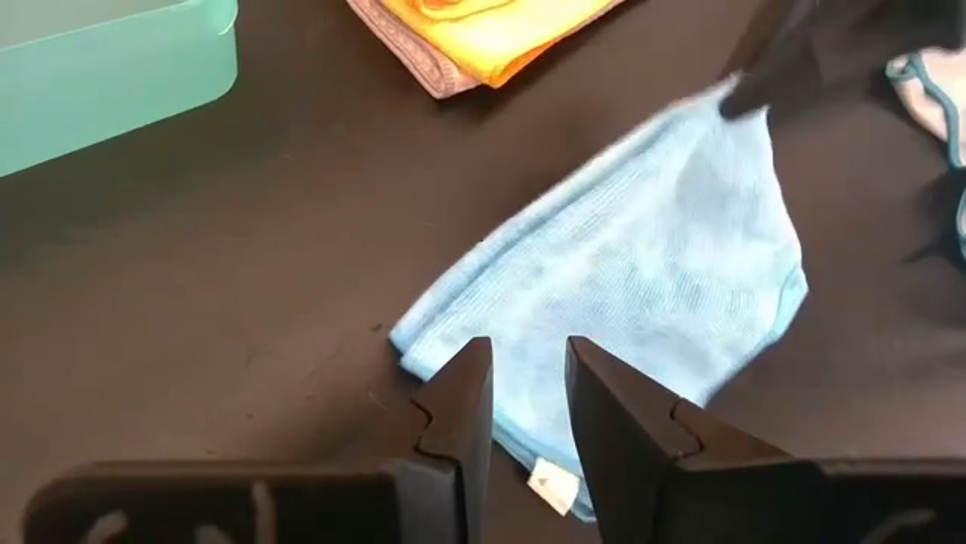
Query: Lateral offset, tool tip to the small white tag? Report lengths in centimetres. No need to be exact.
Result: 2 cm to the right
Query: Side of the cloth located at [645, 262] with respect to the end effector: left or right?
Result: right
Query: How far in front of the tool tip does the small white tag sit along the gripper's pointing direction, ignoring sideways offset? Report lengths in centimetres. No need to be exact.
Result: approximately 8 cm
Query: Which way in the onboard image, up or down, gets the tool pointing at the small white tag?
Result: down
